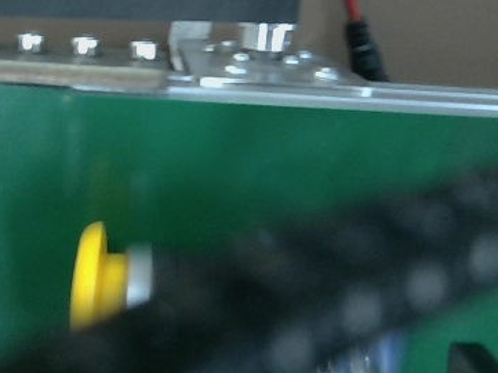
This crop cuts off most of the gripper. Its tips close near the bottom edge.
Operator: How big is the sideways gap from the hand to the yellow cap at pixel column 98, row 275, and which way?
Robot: Should be 3.7 cm to the left.
